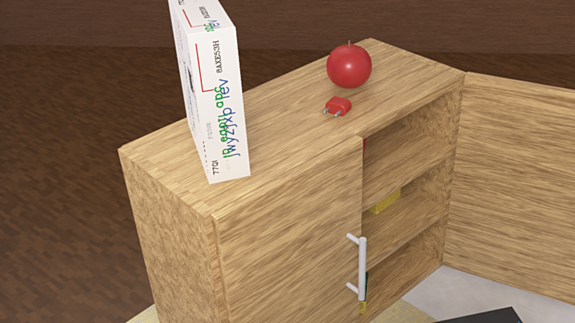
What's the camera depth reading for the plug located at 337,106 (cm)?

92.4

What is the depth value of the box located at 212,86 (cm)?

73.4

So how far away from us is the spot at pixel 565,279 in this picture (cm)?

113.5

